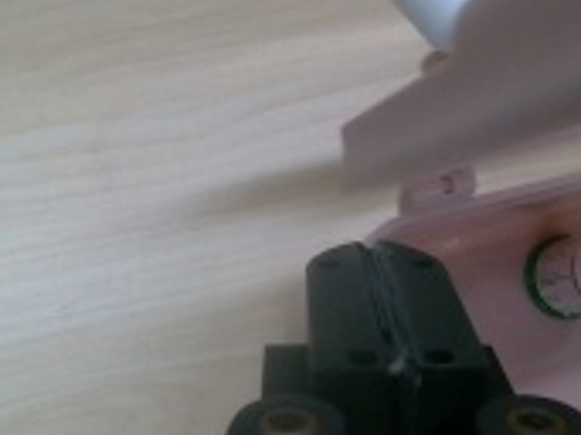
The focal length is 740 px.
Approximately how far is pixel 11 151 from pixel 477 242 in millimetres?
207

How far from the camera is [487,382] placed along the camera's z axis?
0.263 ft

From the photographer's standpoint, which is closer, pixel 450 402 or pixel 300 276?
pixel 450 402

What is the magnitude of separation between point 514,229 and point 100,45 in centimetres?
20.2

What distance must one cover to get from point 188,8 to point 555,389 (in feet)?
0.791

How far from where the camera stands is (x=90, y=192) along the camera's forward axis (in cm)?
31.5

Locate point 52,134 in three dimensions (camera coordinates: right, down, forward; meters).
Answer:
(-0.101, -0.035, 0.317)

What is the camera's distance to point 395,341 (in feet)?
0.289

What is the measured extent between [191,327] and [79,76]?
0.119 metres

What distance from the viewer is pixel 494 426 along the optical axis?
0.073 metres

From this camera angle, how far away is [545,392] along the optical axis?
0.333 meters

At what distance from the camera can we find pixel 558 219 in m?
0.336

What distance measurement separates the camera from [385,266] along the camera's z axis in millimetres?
113

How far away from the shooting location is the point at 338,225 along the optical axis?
333mm

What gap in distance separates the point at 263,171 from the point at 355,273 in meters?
0.223

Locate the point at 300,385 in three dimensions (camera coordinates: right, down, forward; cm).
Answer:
(0.1, 2.0, 8.7)

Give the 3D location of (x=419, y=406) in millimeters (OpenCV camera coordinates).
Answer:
(14, 21, 79)

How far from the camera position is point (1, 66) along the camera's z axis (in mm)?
318
